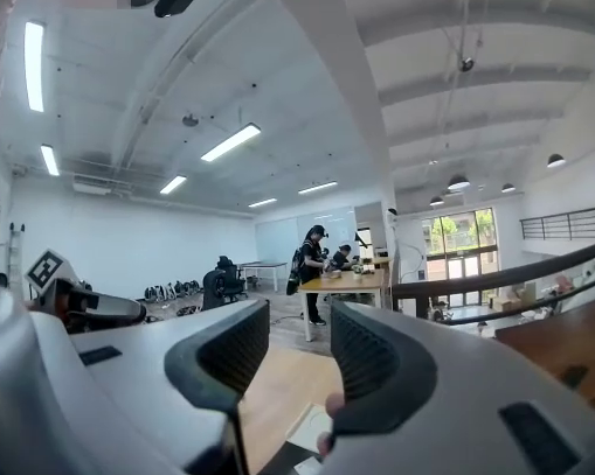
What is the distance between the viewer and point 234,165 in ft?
14.62

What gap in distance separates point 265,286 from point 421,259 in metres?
5.67

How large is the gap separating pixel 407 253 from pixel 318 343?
548.1cm

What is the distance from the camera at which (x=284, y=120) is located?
2.96m

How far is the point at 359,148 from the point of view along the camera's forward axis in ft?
13.46

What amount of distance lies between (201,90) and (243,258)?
218.26 inches

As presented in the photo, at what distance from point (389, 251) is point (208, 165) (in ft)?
19.11

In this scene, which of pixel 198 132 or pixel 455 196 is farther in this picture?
pixel 455 196

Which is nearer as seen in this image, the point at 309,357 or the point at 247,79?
the point at 309,357

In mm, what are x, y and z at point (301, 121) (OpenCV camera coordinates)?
(63, -2276, 3033)

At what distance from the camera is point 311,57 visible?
165.3cm

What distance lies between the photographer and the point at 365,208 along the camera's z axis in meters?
5.42

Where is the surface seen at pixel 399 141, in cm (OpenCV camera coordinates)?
(241.6, -222.1, 342.9)

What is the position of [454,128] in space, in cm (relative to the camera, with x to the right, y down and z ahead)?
(360.0, -238.7, 273.0)

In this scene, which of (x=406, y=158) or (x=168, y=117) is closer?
(x=168, y=117)

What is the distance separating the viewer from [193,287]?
196.79 inches

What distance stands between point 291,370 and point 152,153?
4.90 meters

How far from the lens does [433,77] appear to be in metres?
1.73

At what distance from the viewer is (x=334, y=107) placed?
2673 millimetres

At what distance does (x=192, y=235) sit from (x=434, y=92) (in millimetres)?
7048

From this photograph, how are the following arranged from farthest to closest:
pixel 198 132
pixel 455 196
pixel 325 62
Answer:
1. pixel 455 196
2. pixel 198 132
3. pixel 325 62

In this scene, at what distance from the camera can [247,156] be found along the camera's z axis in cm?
411.2

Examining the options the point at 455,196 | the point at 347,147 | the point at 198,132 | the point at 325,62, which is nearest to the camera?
the point at 325,62
